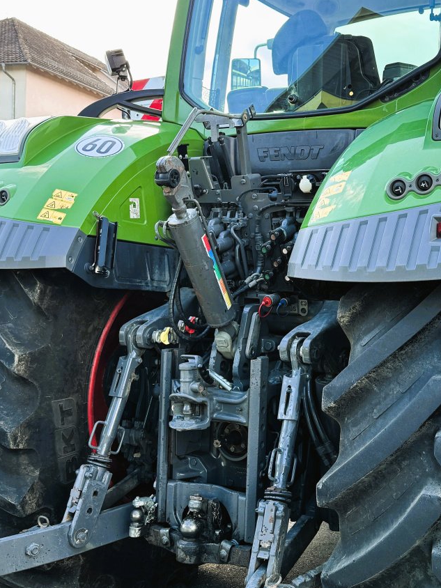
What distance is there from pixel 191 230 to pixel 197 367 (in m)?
0.46

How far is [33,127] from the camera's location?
284 centimetres

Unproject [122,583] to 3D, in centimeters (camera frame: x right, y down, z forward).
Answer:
(-34, 102, 287)

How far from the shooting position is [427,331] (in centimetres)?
188

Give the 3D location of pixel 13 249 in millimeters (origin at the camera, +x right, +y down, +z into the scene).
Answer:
(-631, -139, 2500)

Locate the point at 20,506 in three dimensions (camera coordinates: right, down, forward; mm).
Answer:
(-606, 647, 2497)

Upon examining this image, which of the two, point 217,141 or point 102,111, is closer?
point 217,141

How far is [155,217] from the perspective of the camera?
2.85m

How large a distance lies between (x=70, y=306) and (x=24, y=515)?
0.67m

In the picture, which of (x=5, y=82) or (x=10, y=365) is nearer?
(x=10, y=365)

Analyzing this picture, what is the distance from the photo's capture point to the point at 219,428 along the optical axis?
104 inches

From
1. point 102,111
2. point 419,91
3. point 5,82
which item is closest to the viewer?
point 419,91

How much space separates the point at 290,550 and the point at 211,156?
4.59 feet

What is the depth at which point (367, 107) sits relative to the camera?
2736 mm

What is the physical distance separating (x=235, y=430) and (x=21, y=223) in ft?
3.12

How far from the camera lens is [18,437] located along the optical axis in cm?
248

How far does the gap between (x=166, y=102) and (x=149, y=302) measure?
35.1 inches

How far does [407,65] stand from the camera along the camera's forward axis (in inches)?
107

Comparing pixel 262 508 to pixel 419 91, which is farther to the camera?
pixel 419 91

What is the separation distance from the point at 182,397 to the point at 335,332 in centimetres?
52

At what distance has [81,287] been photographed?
2.69 meters

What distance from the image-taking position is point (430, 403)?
1.79 meters

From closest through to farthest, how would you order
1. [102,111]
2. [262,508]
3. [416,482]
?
[416,482]
[262,508]
[102,111]
